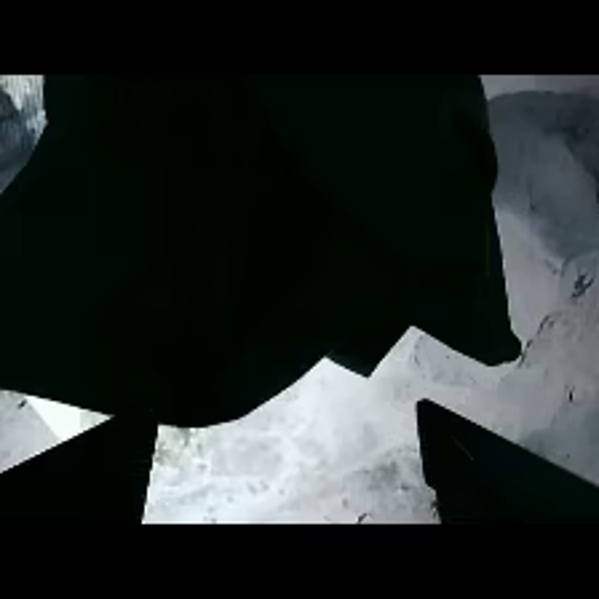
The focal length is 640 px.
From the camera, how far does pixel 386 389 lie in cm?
31.9

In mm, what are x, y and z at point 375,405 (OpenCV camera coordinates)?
(47, 46, 318)

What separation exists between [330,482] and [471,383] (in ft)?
0.294

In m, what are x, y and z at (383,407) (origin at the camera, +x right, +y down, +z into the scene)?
(0.051, 0.048, 0.319)

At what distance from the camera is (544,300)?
0.341 meters

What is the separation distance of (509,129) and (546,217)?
0.051 meters

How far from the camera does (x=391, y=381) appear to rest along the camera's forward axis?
0.320 metres

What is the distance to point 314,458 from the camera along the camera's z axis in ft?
1.018

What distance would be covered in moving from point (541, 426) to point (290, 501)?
142 mm

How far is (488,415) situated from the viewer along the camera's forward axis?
0.334m

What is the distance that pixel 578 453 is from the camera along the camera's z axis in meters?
0.348

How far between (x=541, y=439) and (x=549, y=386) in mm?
29

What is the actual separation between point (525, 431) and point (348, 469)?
0.101m

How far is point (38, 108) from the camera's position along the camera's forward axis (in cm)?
28.9

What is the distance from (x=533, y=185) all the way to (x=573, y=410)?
0.403 feet

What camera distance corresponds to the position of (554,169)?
331 millimetres

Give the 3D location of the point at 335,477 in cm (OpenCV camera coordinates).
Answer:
(2.7, 8.0, 31.2)

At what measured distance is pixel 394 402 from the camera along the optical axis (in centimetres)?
32.0
